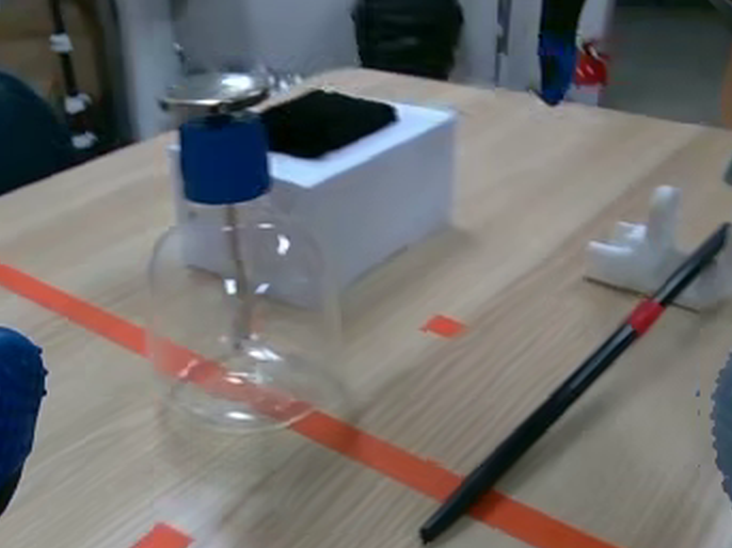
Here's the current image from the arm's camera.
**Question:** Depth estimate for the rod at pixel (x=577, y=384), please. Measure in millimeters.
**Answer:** 408 millimeters from the camera.

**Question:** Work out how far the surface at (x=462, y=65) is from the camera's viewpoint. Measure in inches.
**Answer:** 119.0 inches.

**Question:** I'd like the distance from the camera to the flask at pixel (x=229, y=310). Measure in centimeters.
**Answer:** Its depth is about 36.9 centimeters.

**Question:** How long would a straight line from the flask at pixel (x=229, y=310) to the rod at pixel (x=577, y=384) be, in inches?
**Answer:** Estimated: 6.7 inches.

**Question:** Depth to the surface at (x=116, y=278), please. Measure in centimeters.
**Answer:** Approximately 54.5 centimeters.

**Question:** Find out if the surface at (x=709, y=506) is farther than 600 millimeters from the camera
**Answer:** No.

